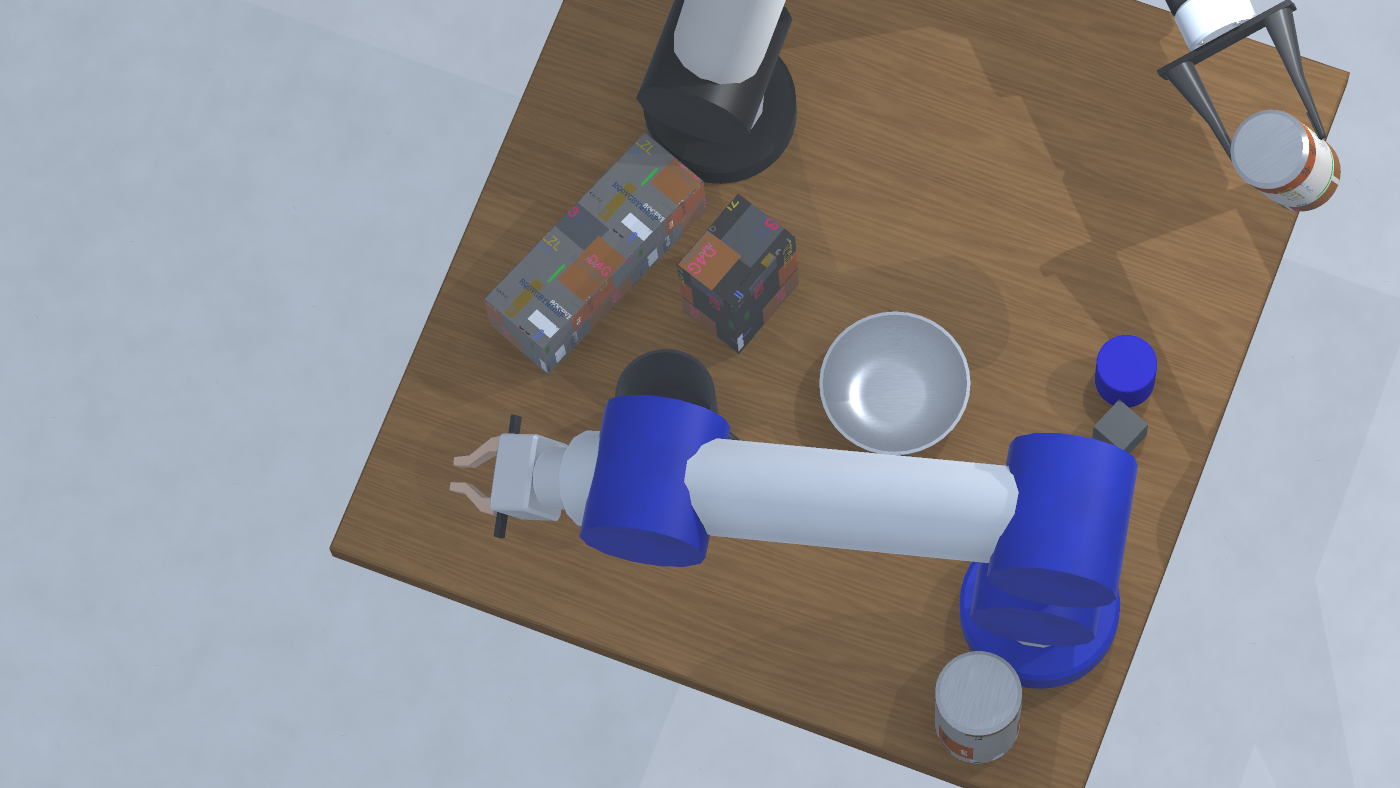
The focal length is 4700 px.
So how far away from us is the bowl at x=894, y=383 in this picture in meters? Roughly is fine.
4.2 m
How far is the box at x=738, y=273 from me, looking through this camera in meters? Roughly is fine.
4.1 m
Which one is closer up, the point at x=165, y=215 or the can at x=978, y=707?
The can at x=978, y=707
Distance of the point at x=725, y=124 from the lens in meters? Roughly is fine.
4.1 m
